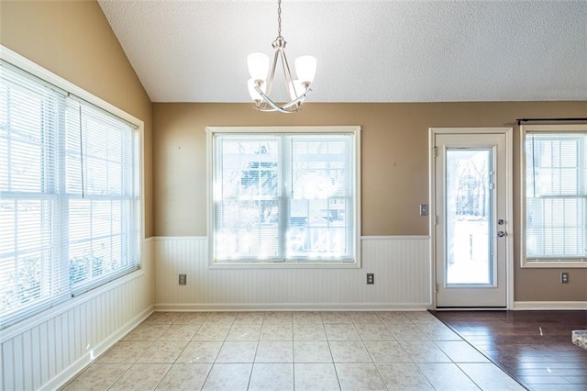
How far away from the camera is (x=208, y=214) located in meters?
3.26

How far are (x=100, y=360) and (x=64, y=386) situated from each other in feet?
1.02

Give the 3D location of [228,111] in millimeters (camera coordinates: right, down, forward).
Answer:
(-764, -992, 3279)

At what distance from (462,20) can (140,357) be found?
13.1 ft

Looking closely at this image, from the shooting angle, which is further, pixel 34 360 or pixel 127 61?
pixel 127 61

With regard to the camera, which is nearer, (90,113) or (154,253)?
(90,113)

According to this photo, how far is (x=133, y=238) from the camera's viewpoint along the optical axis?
9.53 ft

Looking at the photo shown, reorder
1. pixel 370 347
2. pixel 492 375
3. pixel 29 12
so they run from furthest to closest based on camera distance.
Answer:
1. pixel 370 347
2. pixel 492 375
3. pixel 29 12

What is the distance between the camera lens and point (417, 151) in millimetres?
3268

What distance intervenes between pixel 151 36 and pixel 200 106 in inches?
33.4

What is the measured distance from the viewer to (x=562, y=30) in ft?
8.34

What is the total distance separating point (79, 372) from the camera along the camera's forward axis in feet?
6.83

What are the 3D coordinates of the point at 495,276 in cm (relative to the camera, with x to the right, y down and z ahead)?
(237, 95, 325)

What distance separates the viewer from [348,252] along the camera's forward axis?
332cm

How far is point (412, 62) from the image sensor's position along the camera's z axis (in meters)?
2.82

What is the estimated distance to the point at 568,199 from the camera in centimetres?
326

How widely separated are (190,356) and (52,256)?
4.18 ft

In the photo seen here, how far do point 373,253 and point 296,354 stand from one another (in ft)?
4.89

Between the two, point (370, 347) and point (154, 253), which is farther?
point (154, 253)

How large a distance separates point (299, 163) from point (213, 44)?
1504 mm

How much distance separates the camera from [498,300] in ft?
10.6

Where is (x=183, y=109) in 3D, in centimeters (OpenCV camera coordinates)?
(-130, -101, 328)

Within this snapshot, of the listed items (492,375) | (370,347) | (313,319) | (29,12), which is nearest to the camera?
(29,12)
